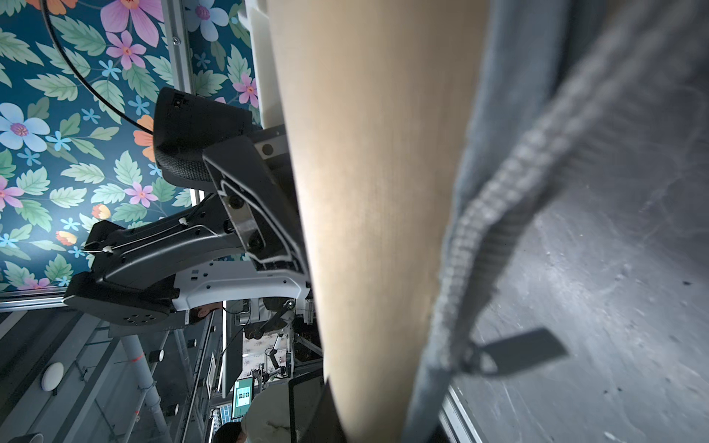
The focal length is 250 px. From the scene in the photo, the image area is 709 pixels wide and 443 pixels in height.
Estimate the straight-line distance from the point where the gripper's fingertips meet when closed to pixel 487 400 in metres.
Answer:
0.243

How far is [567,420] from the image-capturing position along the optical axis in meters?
0.188

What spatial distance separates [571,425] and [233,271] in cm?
41.6

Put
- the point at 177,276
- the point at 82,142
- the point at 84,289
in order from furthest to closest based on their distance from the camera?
the point at 82,142 > the point at 177,276 > the point at 84,289

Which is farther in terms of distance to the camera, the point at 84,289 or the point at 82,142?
the point at 82,142

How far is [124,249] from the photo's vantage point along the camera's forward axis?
0.916 ft

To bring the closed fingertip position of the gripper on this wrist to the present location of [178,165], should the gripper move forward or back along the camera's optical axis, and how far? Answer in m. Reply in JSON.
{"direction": "forward", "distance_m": 0.075}

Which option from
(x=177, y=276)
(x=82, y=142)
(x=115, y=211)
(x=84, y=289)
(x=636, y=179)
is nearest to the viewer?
(x=636, y=179)

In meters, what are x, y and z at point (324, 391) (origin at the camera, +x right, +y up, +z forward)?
(-0.011, -0.044, 0.066)

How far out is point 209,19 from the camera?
50.6 centimetres

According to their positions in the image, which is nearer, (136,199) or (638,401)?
(638,401)

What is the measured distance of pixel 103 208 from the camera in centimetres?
59.3

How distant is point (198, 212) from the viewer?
0.904ft

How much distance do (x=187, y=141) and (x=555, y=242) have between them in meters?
0.283

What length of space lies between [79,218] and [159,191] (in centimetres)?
18.0

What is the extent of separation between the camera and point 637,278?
15.2 cm

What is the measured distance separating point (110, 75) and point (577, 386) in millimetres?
827

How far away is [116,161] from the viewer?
22.01 inches

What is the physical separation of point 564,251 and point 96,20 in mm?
790

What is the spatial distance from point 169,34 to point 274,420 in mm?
642

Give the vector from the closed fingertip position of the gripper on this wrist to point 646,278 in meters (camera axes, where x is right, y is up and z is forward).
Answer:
(0.167, 0.015, 0.053)

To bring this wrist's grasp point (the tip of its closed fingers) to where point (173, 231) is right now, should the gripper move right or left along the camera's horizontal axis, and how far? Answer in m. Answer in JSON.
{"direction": "left", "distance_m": 0.215}

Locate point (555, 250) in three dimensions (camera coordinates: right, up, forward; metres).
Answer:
(0.149, -0.025, 0.196)

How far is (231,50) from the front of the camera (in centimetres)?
54.0

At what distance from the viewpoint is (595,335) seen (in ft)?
0.563

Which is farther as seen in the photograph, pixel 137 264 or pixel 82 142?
pixel 82 142

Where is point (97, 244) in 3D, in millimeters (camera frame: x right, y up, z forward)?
(-313, -31, 288)
